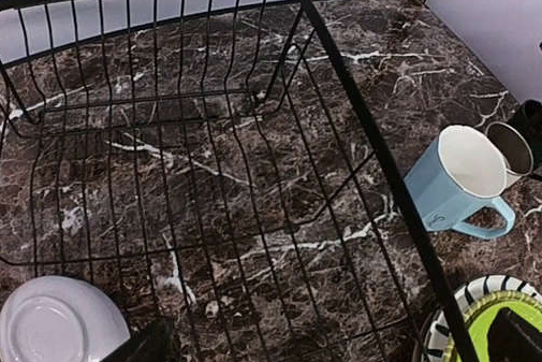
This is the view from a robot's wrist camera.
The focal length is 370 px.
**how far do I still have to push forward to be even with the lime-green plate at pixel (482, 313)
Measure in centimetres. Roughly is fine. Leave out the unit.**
15

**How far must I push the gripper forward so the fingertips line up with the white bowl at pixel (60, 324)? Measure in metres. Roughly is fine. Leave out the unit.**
0.05

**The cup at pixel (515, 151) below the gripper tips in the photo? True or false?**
False.

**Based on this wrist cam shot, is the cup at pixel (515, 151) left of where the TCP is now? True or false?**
False.

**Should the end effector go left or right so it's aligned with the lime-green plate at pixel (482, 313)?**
right

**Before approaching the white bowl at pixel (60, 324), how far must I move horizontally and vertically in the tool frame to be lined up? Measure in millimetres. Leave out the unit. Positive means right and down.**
(-177, 94)

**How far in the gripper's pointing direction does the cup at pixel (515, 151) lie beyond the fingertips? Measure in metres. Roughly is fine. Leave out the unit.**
0.33

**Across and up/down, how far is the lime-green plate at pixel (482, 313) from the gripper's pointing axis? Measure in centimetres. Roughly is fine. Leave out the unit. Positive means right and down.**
(14, 18)

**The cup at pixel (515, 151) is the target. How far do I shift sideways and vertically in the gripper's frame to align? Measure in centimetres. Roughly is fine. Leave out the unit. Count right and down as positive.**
(24, 10)

